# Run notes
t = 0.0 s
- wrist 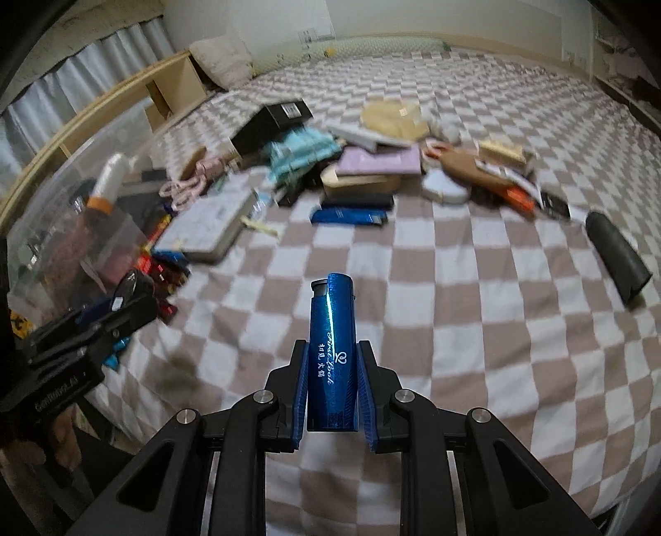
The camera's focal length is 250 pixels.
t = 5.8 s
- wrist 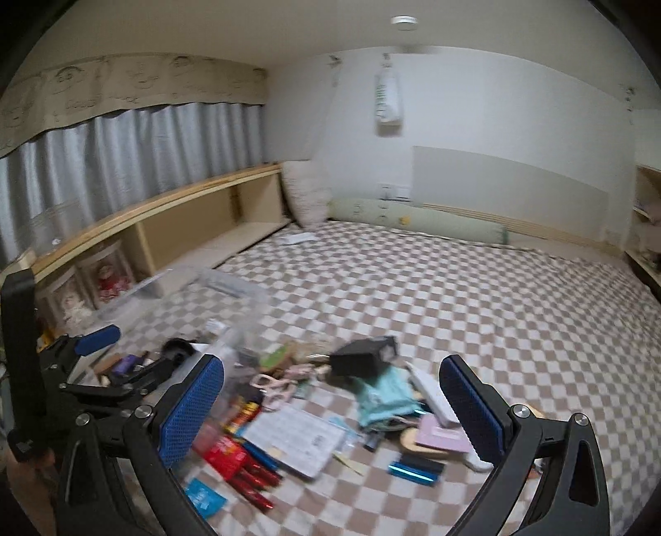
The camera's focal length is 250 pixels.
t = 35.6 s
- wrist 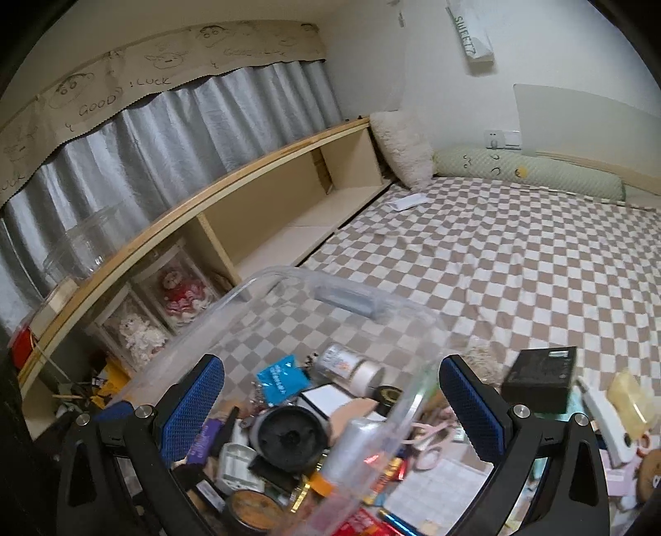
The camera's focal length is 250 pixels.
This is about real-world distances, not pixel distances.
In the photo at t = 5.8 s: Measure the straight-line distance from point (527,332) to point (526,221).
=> That's roughly 80.8 cm.
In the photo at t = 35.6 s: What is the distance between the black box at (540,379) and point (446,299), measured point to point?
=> Approximately 28.0 cm.
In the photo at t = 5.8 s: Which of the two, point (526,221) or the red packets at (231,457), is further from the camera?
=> Point (526,221), it's more distant.
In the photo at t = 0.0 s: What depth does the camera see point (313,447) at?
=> The camera is 14.4 cm from point (313,447).
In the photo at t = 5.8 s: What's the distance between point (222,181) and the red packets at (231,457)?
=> About 83.2 cm apart.
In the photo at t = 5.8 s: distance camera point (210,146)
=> About 100.9 cm from the camera.
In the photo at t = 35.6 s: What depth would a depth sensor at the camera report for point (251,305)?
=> The depth is 34.0 cm.
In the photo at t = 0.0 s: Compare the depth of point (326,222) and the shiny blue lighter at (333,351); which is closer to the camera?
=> The shiny blue lighter at (333,351) is nearer the lens.
